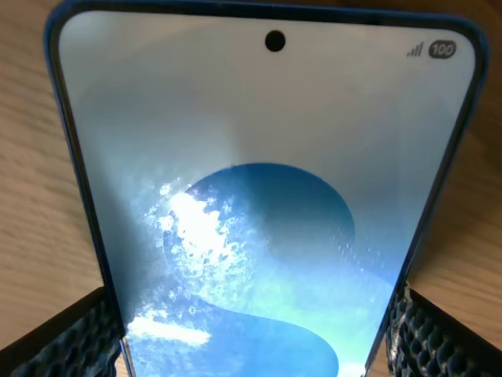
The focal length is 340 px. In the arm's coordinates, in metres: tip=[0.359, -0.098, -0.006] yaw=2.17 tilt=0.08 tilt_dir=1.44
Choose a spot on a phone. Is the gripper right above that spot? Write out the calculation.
Phone: pixel (266, 118)
Where the gripper would land: (254, 309)
Offset right in the image ≈ 0.002 m
Offset up in the image ≈ 0.056 m
Image right, in the arm's axes = (cos(yaw), sin(yaw)) = (cos(2.17), sin(2.17)) = (-0.564, 0.826)
Image up, in the arm's axes = (-sin(yaw), cos(yaw)) = (-0.826, -0.564)
Move = offset right · image right + offset up · image up = 0.002 · (-0.564, 0.826) + 0.056 · (-0.826, -0.564) = (-0.047, -0.030) m
New position = tip + move = (0.359, -0.098) + (-0.047, -0.030) = (0.312, -0.128) m
Length of the move = √((-0.047)² + (-0.030)²) = 0.056 m
Lined up (within 0.02 m)? 0.056 ≥ 0.02, so no
